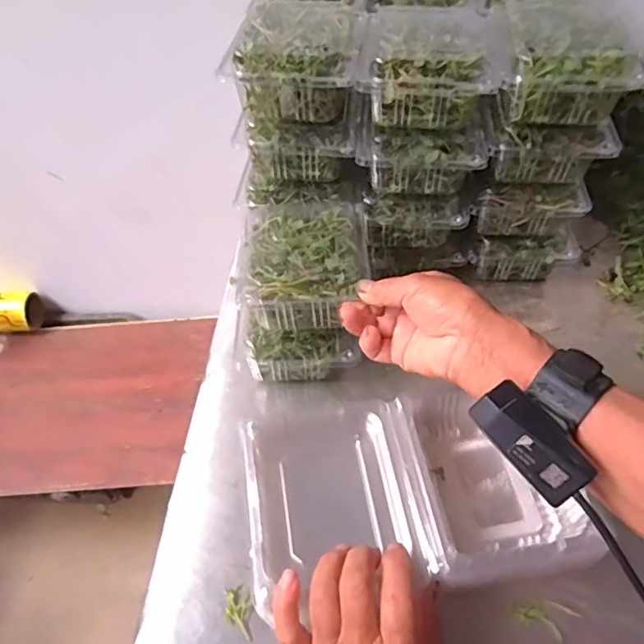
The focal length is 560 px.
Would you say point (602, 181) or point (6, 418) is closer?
point (602, 181)

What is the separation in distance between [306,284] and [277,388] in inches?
4.88

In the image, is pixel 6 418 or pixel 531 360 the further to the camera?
pixel 6 418

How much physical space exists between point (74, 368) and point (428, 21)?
3.288 feet

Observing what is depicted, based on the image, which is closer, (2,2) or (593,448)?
(593,448)

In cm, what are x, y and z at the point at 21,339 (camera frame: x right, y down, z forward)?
(-66.6, 3.9, 124.9)

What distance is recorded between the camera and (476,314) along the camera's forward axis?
1.214 ft

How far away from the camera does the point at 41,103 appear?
3.411 ft

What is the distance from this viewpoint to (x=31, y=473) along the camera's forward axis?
3.414 ft

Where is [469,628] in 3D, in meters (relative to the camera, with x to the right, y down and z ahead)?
(0.103, 0.215, 0.395)

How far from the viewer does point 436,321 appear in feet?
1.269

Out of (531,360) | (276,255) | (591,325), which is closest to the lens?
(531,360)

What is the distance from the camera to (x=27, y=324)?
123.5 centimetres

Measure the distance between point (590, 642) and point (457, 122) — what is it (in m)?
0.411

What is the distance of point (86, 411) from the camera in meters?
1.137

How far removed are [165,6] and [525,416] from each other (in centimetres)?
91.9

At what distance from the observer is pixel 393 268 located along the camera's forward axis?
1.962ft

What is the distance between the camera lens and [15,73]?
3.245 ft

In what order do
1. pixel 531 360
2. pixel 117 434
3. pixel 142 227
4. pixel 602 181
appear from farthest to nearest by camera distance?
pixel 142 227, pixel 117 434, pixel 602 181, pixel 531 360

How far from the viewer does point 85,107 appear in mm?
1037

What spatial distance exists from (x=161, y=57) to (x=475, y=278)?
714 mm

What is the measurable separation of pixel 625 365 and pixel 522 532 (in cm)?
22.7

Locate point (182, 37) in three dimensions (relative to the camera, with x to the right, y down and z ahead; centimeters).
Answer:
(-23.9, -48.8, 96.6)
